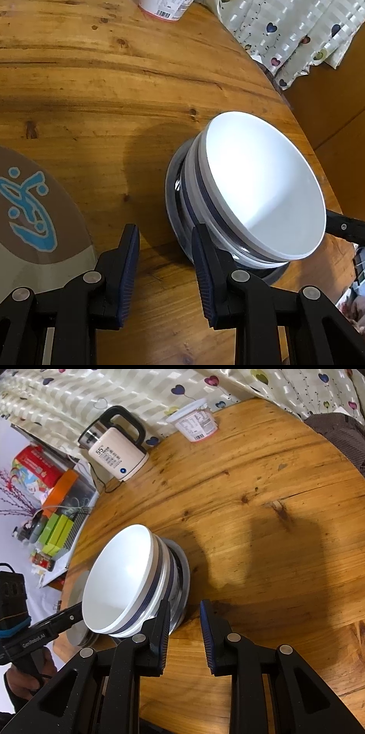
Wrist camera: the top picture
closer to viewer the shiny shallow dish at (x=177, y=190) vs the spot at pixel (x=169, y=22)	The shiny shallow dish at (x=177, y=190).
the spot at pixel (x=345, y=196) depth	86.0 cm.
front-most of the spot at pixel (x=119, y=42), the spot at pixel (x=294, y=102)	The spot at pixel (x=119, y=42).
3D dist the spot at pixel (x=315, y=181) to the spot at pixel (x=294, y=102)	99.3 cm.
